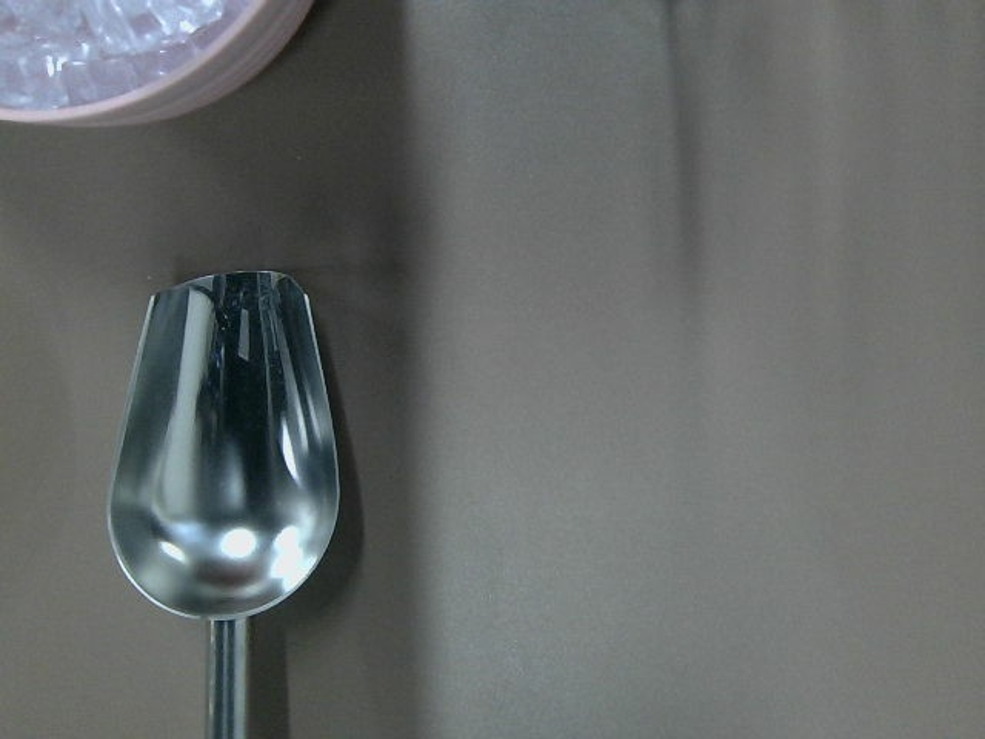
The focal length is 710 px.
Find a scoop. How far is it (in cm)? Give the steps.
Location: (223, 493)
Endpoints: (112, 481), (335, 522)
Span in the image = √((335 − 112)² + (522 − 481)²) = 227 px
Real span ≈ 9.6 cm
Depth = focal length × real span ÷ span in the image = 710 × 9.6 ÷ 227 = 30.0 cm
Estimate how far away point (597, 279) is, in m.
0.32
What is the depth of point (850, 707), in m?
0.33
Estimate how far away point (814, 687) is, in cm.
33.2
